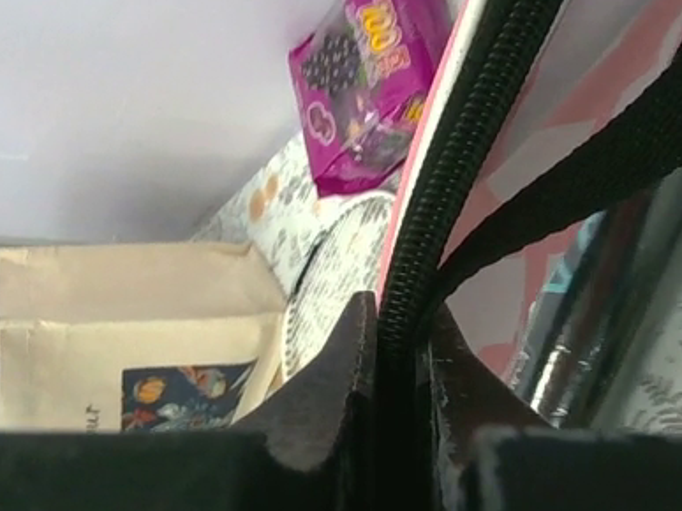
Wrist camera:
Say the depth of the point at (x=208, y=125). Answer in cm. Answer in JSON. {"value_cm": 72.1}
If you stretched a string from the point at (x=136, y=143) straight to the point at (x=208, y=110), how long would it be in cm? Answer in JSON. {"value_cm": 9.4}
Which sits further from the lens, the point at (x=305, y=18) or the point at (x=208, y=110)? Answer in JSON. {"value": "point at (x=208, y=110)"}
What's the depth of the point at (x=136, y=143) in this frame in cm? Answer in JSON. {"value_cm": 73.2}
Is the distance from the camera to the point at (x=288, y=307) greater than the distance to the point at (x=631, y=245)? Answer in JSON. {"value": true}
How far do you reckon the point at (x=321, y=224) is from the point at (x=288, y=307) in cm? Answer in JSON. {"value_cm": 9.3}
how far between the point at (x=631, y=245) and the point at (x=305, y=18)
Answer in cm. Answer in JSON. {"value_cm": 35.7}
Report the depth value at the point at (x=321, y=224). Answer in cm. Answer in JSON. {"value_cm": 67.4}
